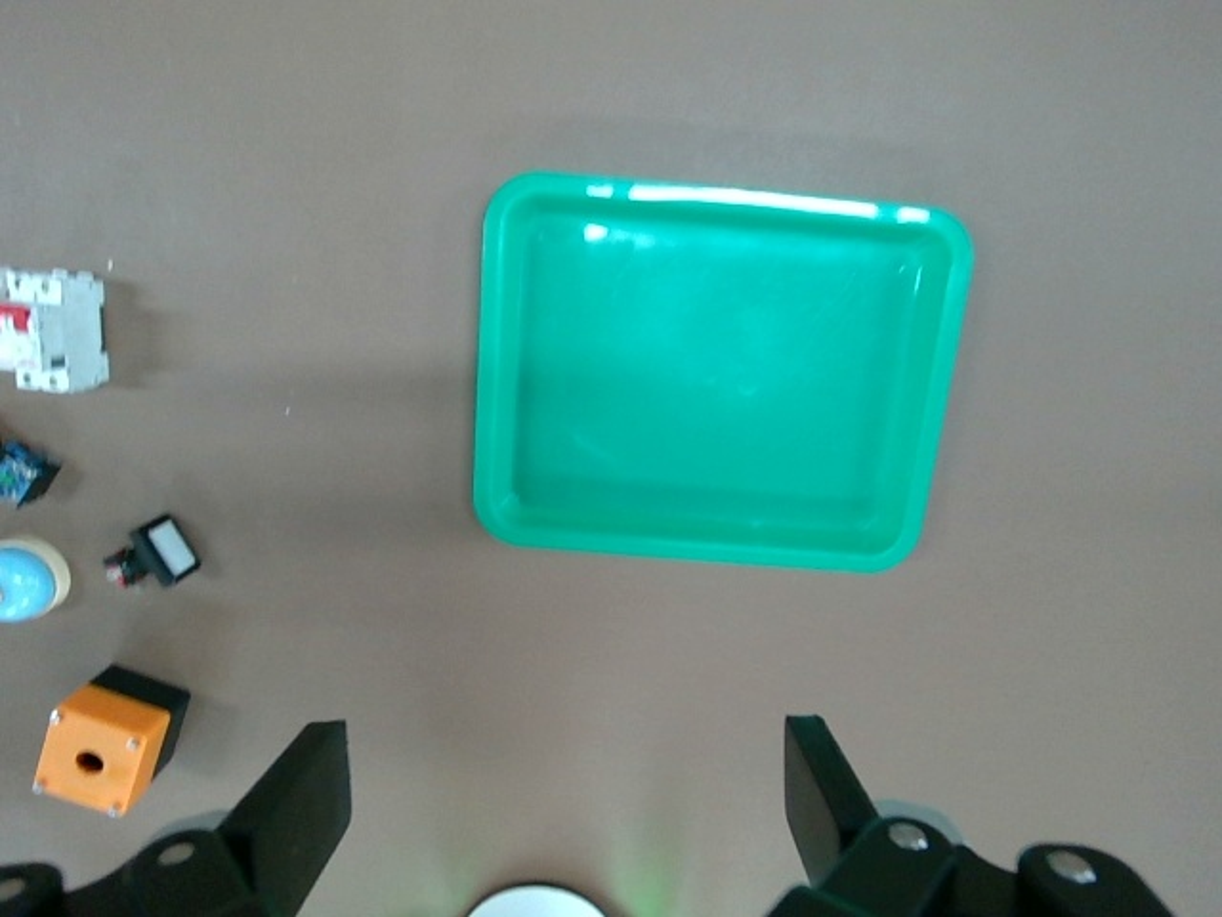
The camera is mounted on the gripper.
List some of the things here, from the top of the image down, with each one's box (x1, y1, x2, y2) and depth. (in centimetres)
green plastic tray: [474, 174, 972, 571]; 54.3 cm
small blue black cube: [0, 439, 61, 506]; 53.7 cm
white round object: [0, 537, 71, 623]; 55.7 cm
blue round object: [0, 546, 57, 623]; 55.4 cm
orange and black box: [34, 665, 191, 818]; 54.8 cm

